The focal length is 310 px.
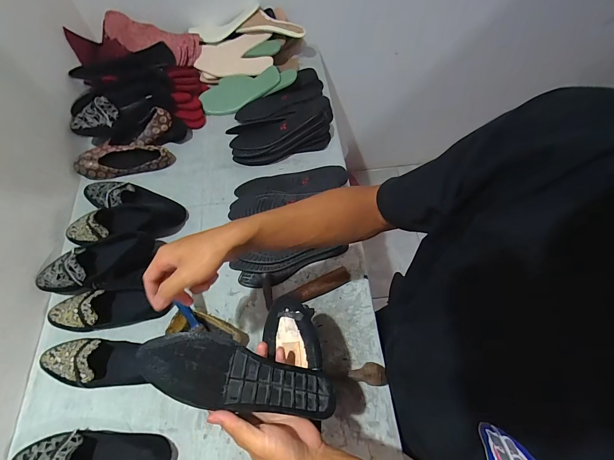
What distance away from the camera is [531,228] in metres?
0.24

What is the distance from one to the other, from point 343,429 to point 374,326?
0.19m

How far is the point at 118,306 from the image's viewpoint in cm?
64.3

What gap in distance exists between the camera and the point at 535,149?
0.762 feet

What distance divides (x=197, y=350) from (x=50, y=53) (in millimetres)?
843

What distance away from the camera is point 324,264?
67.3 centimetres

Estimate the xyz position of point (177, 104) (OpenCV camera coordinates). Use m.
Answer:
(-0.345, -0.335, 0.825)

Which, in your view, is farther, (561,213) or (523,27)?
(523,27)

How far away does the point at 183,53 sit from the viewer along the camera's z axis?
2.767 ft

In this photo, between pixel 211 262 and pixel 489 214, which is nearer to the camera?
pixel 489 214

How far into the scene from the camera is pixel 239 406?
0.34 m

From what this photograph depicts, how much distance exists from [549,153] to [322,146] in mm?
637

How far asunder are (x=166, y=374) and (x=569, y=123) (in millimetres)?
428

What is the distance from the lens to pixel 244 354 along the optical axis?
1.226ft

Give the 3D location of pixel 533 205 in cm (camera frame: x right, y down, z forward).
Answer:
(17.2, -1.8, 23.5)

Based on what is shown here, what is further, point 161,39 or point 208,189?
point 161,39

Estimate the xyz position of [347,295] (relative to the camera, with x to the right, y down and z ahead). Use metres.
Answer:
(0.085, 0.137, 0.651)

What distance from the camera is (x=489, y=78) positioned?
1139mm

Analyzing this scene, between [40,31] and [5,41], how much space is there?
116 mm

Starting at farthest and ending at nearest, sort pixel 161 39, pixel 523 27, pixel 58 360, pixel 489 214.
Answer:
pixel 523 27
pixel 161 39
pixel 58 360
pixel 489 214

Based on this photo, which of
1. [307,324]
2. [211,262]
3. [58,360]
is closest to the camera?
[211,262]

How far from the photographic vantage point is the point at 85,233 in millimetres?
691

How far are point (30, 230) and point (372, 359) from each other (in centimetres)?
74.8
